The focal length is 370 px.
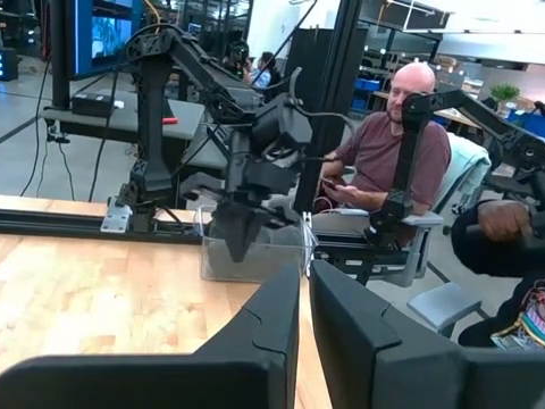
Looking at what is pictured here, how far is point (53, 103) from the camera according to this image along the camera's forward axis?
1.115m

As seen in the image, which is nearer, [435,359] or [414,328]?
[435,359]

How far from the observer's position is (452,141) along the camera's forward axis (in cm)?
160.1

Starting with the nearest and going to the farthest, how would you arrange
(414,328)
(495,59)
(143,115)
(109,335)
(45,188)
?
(414,328), (109,335), (143,115), (45,188), (495,59)

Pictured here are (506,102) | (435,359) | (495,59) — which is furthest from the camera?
(495,59)

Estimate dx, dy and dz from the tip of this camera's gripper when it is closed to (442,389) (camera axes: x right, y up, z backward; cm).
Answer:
(1.1, 0.0, 7.0)

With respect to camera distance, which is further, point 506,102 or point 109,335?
point 506,102

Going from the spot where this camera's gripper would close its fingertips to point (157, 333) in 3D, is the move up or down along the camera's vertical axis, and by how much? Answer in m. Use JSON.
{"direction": "down", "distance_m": 0.182}

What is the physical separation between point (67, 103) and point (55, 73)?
0.109m

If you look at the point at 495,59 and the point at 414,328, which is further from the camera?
the point at 495,59

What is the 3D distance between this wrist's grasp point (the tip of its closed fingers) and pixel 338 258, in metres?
0.865

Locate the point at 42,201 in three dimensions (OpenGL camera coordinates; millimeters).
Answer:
(-560, 7, -874)

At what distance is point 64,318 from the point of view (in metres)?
0.557

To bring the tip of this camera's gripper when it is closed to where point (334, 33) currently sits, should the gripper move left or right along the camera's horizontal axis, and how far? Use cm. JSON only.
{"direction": "right", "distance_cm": 11.5}

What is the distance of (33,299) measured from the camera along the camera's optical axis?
581mm

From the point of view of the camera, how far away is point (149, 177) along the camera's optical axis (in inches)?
29.67

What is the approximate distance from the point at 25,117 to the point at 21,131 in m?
0.593

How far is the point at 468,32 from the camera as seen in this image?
189.91 inches

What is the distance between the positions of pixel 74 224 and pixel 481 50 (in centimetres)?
552.6

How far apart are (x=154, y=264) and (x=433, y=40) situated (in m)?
5.390

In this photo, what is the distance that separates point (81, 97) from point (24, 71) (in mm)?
5981

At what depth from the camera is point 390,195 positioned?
958mm

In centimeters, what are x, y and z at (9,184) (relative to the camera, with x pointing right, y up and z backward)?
(-205.5, 15.6, -279.8)

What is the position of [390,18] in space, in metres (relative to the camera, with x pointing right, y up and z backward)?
(1.533, 2.428, -4.836)

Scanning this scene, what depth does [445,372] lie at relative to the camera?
0.039m

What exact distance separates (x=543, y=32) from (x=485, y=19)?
659 mm

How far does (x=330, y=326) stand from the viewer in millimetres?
82
